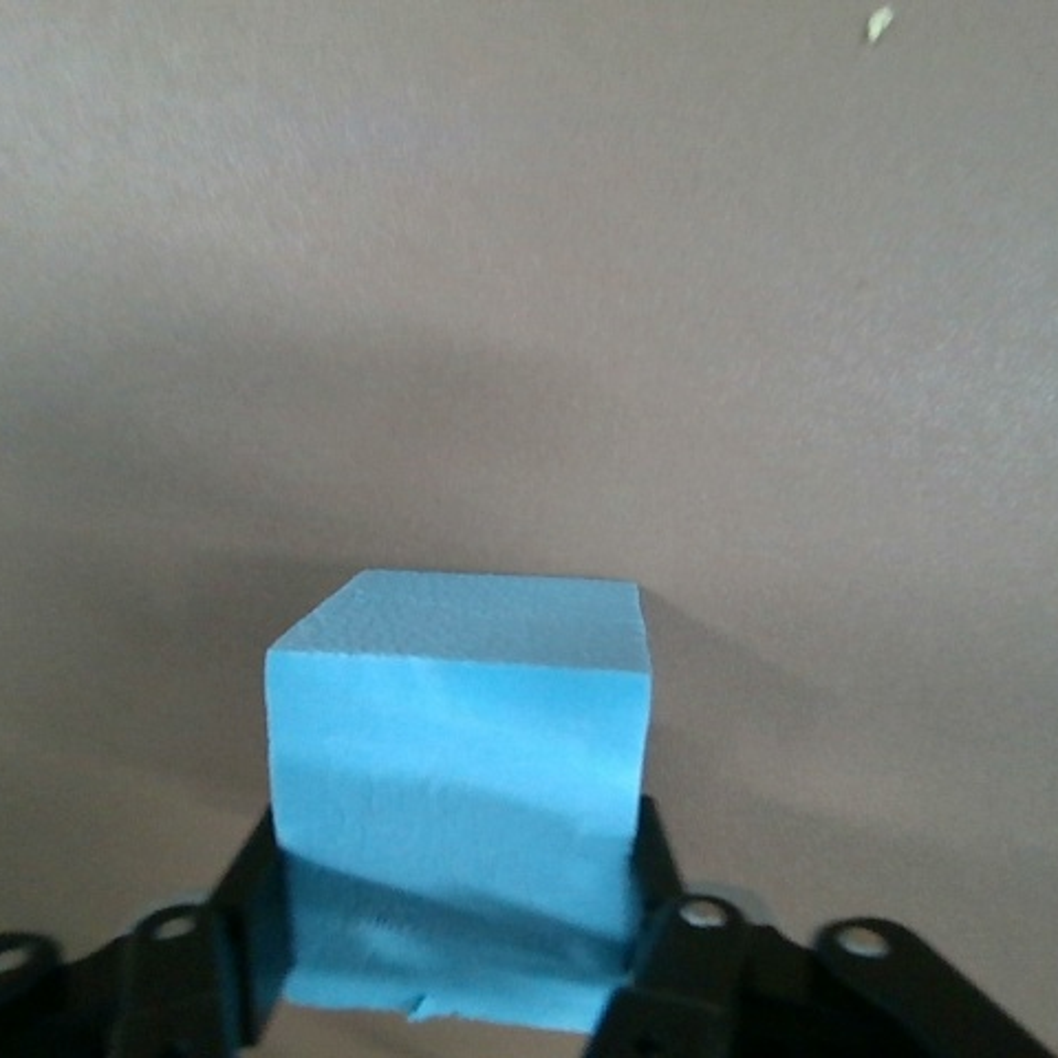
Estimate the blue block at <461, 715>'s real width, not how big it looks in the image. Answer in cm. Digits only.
5.7
